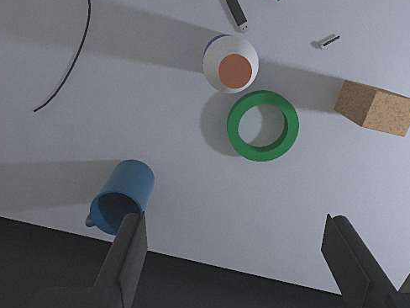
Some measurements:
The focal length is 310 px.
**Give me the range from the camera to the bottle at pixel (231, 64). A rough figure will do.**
about 0.28m

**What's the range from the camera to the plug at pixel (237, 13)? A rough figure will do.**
about 0.43m

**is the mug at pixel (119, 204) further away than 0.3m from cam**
yep

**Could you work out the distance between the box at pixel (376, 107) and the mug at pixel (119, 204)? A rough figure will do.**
about 0.40m

